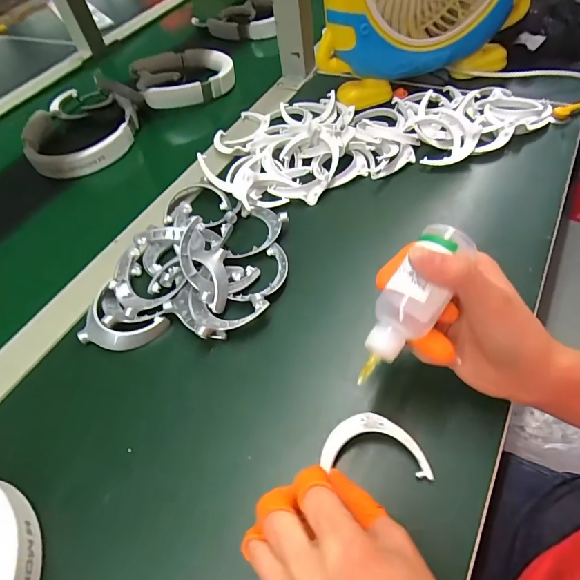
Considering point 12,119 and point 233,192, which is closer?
point 233,192

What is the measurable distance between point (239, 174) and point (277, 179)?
4.2cm

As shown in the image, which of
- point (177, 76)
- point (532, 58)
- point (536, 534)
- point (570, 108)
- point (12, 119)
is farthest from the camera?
point (12, 119)

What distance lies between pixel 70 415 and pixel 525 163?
1.609 feet

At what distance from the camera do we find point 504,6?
0.48 m

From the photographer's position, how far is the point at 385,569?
0.582 ft

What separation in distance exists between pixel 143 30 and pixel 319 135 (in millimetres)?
625

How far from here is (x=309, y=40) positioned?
561 mm

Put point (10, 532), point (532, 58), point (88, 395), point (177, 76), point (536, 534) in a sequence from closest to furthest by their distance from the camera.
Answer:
point (10, 532), point (88, 395), point (536, 534), point (532, 58), point (177, 76)

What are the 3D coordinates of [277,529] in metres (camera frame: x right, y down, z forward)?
(-0.006, 0.119, 0.200)

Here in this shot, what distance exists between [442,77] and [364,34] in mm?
149

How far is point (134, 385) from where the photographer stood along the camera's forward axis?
322 mm

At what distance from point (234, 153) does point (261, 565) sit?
1.360 feet

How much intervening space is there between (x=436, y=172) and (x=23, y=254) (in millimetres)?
586

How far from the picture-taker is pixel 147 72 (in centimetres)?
62.0

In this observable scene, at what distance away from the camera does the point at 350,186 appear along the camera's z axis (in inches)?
16.93

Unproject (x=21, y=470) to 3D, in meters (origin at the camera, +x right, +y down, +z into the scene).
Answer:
(-0.190, 0.127, 0.285)

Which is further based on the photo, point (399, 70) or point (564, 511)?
point (399, 70)

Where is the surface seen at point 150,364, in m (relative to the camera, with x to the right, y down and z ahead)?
(-0.114, 0.061, 0.331)

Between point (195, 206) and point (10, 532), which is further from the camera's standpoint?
point (195, 206)

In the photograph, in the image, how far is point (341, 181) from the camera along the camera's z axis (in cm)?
43.0

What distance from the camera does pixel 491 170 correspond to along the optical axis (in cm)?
42.9

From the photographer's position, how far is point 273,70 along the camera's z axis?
2.493 feet
